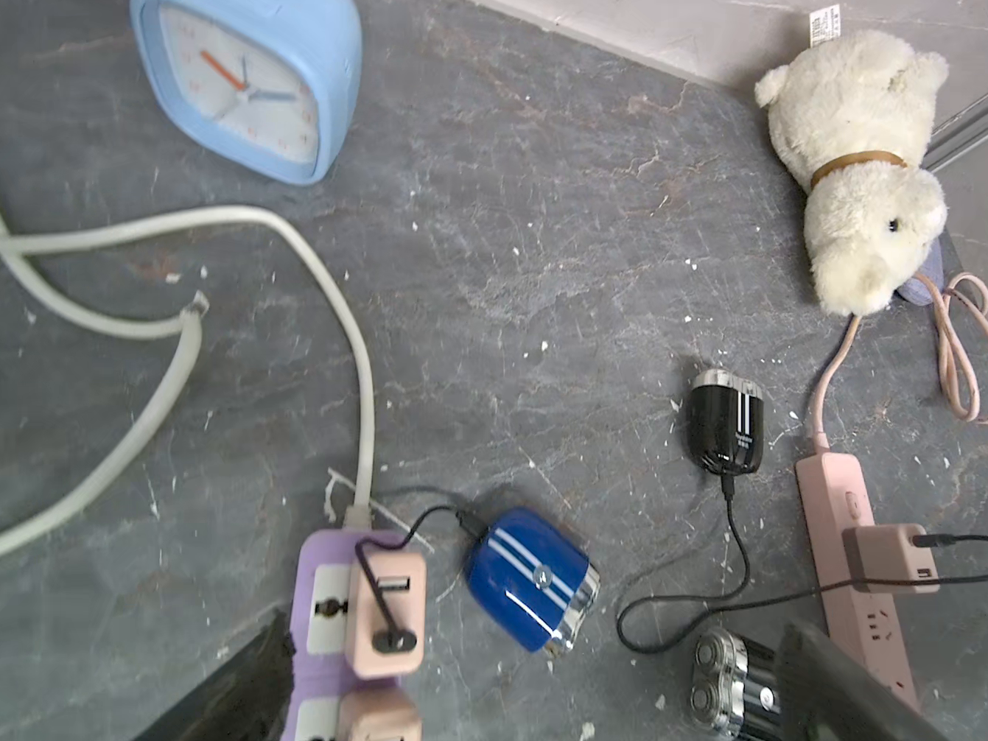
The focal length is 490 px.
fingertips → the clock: 28.7 centimetres.
